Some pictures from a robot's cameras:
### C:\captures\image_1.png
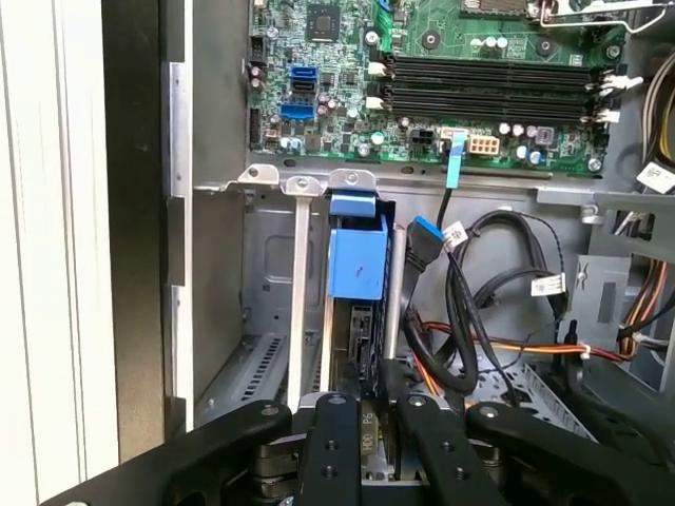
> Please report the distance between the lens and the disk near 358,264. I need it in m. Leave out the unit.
0.158
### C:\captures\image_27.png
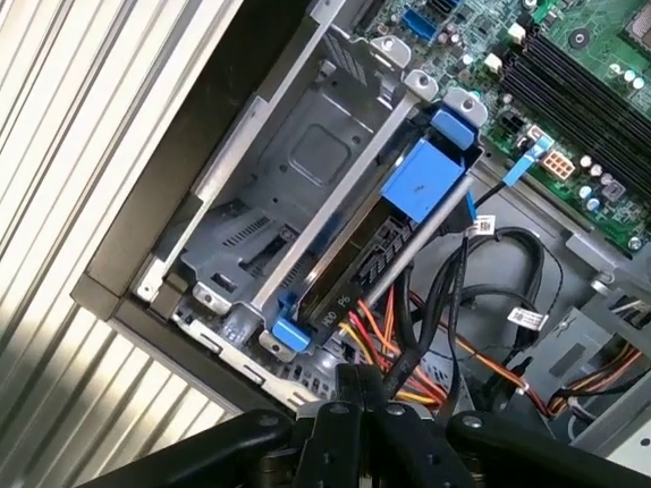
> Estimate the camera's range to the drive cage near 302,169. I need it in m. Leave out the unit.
0.333
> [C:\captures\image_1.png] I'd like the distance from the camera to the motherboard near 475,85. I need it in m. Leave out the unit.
0.272
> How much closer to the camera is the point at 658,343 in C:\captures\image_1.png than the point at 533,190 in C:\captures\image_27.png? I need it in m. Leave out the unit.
0.075
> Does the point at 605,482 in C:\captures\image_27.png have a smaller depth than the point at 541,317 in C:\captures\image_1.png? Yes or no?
Yes.
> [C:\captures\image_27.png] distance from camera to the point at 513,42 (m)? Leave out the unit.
0.282
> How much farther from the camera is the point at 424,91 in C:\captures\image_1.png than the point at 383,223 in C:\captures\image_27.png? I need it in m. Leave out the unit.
0.091
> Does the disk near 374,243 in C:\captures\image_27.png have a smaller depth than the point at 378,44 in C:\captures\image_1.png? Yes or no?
Yes.
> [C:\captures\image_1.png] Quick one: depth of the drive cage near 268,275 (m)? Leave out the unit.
0.322
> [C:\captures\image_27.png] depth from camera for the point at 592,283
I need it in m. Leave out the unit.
0.306
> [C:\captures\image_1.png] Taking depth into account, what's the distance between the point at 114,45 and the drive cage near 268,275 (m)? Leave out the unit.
0.207
